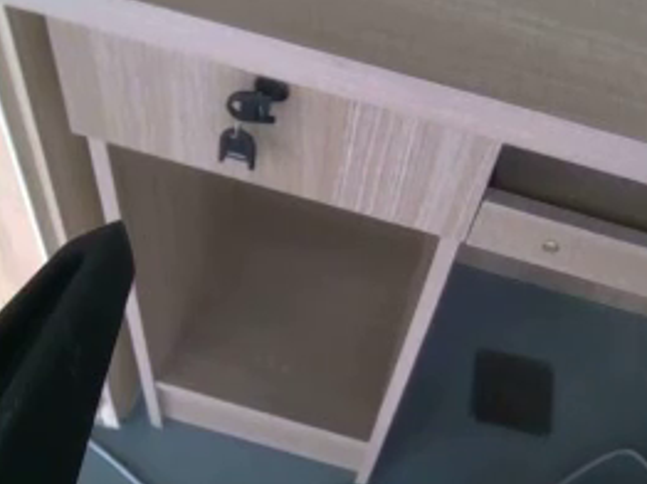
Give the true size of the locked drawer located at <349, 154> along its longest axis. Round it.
roughly 10 inches
